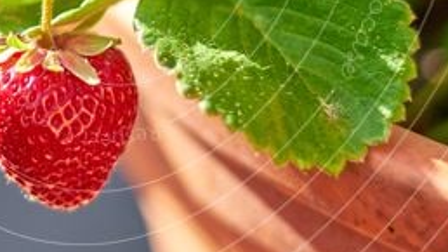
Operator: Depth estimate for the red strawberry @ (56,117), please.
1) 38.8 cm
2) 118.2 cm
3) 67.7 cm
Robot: 1
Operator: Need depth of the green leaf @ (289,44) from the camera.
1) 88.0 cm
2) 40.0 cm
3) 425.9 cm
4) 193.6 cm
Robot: 2
